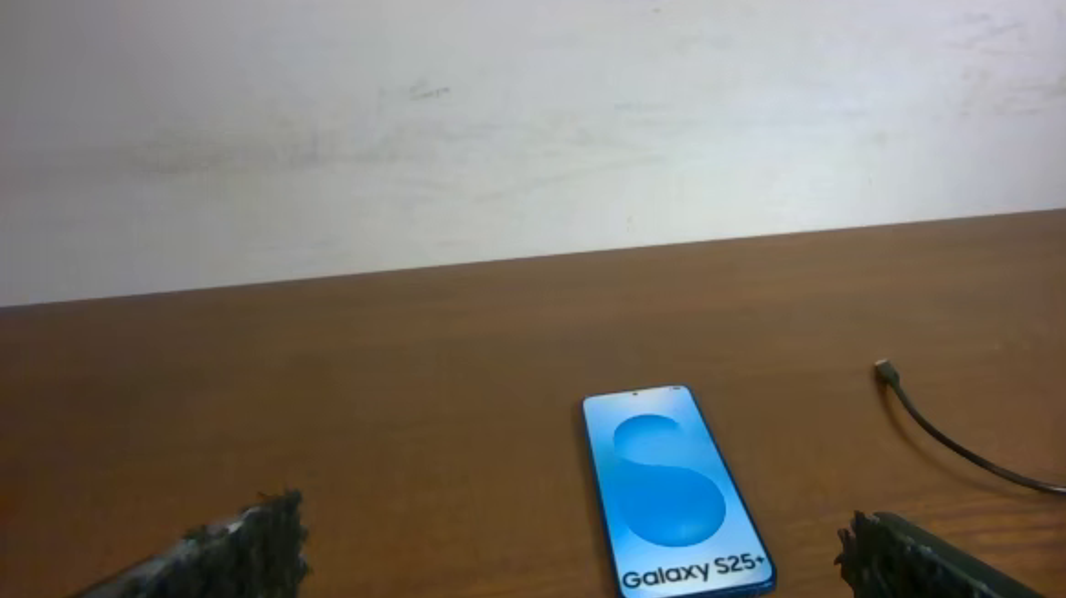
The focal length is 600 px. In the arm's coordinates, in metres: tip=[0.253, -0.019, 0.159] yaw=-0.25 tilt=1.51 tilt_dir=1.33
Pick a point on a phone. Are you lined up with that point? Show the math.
Phone: pixel (688, 555)
Going straight down, the gripper lands: below the image
Offset right in the image ≈ 0.040 m
Offset up in the image ≈ 0.134 m
Image right, in the arm's axes = (cos(yaw), sin(yaw)) = (cos(-0.25), sin(-0.25)) = (0.969, -0.247)
Image up, in the arm's axes = (-sin(yaw), cos(yaw)) = (0.247, 0.969)
Move = offset right × image right + offset up × image up = 0.040 × (0.969, -0.247) + 0.134 × (0.247, 0.969) = (0.072, 0.120) m
New position = tip + move = (0.253, -0.019) + (0.072, 0.120) = (0.325, 0.101) m
Length of the move = √(0.072² + 0.120²) = 0.140 m
Lined up (within 0.02 m)? 0.140 ≥ 0.02, so no
